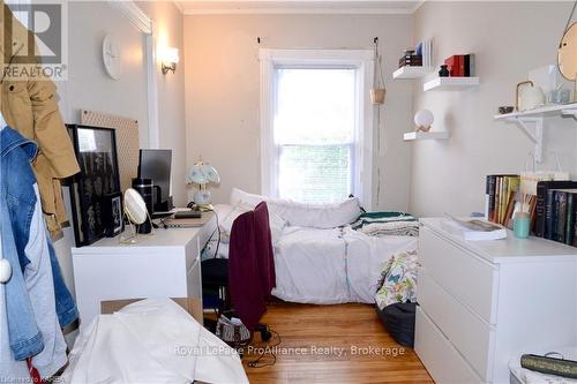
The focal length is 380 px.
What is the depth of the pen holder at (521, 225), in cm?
179.1
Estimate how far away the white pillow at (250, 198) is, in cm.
368.0
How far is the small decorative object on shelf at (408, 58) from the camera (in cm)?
350.0
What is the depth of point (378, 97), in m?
3.963
